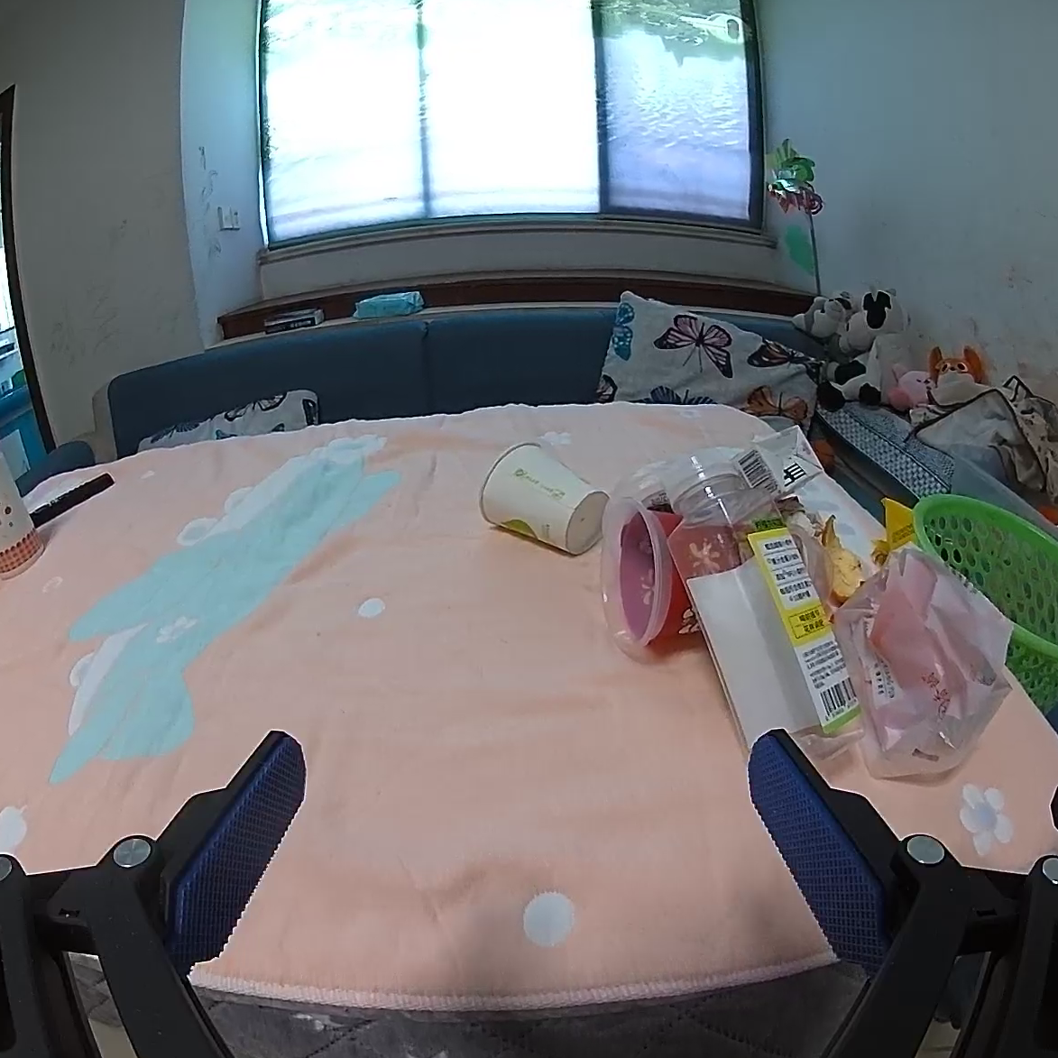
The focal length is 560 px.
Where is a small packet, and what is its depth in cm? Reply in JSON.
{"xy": [921, 640], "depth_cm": 23.7}
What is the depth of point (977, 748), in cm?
24.0
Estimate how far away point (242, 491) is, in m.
0.562
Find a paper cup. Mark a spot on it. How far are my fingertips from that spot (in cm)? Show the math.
Where the fingertips would meet: at (520, 724), depth ≈ 13.1 cm
Paper cup: at (530, 493), depth ≈ 41.3 cm
Ahead = object depth - fingertip depth = 41.3 - 13.1 = 28.2 cm
Right of the fingertips ≈ 0.7 cm
Down from the fingertips ≈ -9.9 cm
Total distance = √(ahead² + right² + down²) = √(28.2² + 0.7² + (-9.9)²) = 29.9 cm
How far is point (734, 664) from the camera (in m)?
0.269
